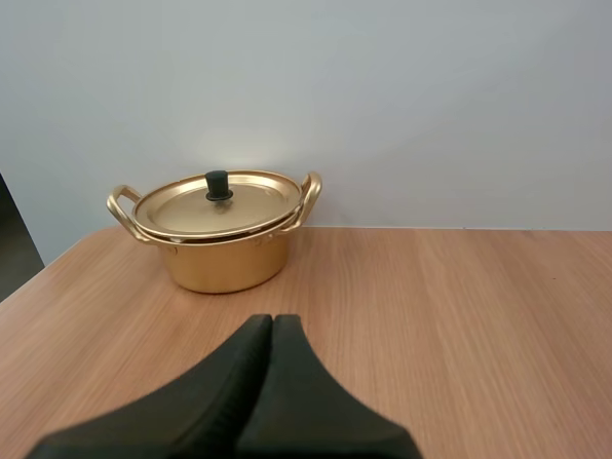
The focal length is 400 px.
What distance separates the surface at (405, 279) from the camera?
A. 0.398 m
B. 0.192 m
A.
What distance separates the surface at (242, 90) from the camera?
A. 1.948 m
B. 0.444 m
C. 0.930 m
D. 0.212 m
B.
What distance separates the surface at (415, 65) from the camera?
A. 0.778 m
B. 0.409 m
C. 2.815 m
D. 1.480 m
B.
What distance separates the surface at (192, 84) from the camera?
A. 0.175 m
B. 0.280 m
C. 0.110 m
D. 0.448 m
D.
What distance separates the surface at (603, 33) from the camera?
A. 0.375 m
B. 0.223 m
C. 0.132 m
A.
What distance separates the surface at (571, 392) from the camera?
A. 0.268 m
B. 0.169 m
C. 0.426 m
A.
